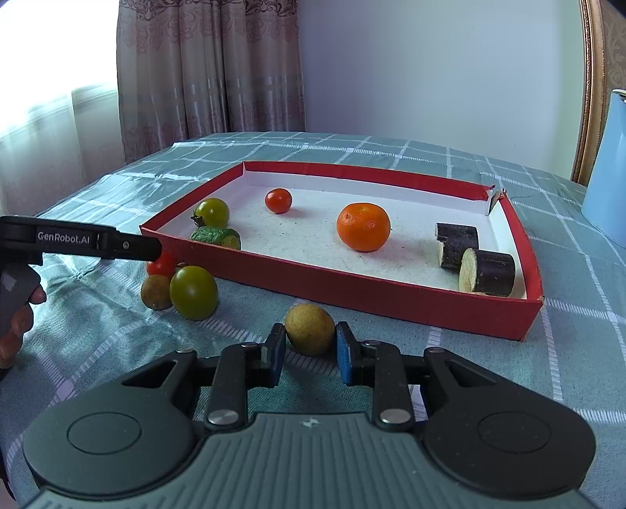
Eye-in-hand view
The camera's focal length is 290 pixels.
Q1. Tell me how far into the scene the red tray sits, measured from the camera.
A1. about 169 millimetres

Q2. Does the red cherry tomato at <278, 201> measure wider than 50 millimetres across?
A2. no

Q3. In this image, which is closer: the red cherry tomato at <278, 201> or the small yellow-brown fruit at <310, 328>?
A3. the small yellow-brown fruit

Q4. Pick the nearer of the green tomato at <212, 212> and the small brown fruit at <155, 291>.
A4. the small brown fruit

